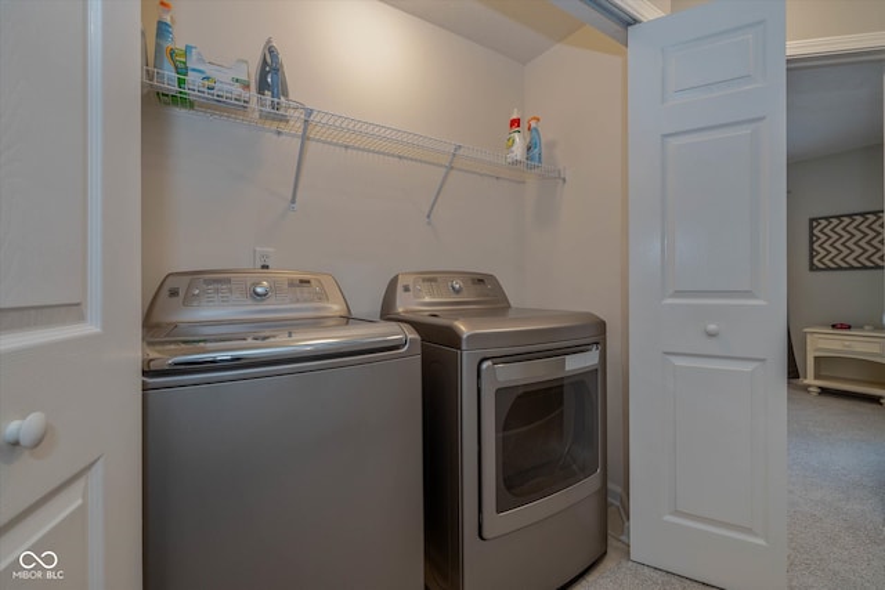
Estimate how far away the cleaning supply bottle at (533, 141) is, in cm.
203.9
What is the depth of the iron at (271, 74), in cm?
138.1
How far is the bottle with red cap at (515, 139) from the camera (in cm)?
198.0
